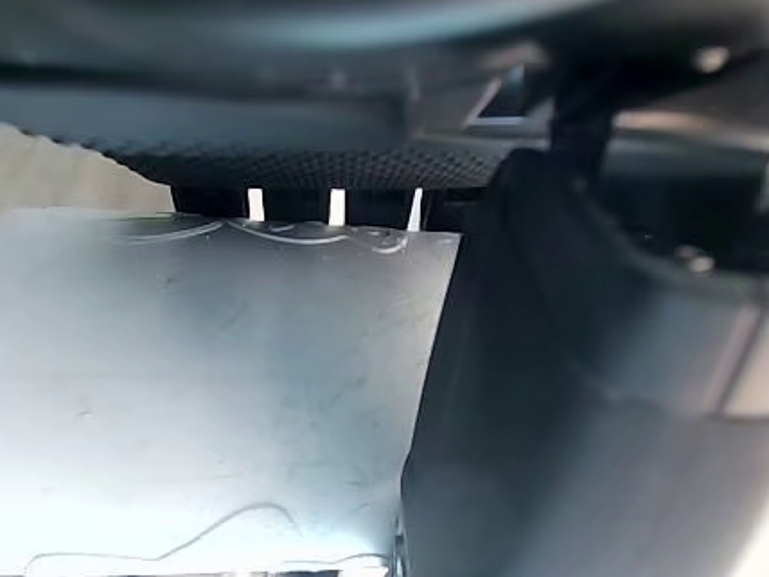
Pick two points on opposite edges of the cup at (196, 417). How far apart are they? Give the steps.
Real size ≈ 5.7 cm
Endpoints: (187, 574), (208, 224)
Apparent size = sqrt((208 - 187)^2 + (574 - 224)^2) = 351 px
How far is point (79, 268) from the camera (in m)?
0.084
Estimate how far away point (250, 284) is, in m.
0.083
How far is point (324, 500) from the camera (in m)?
0.078
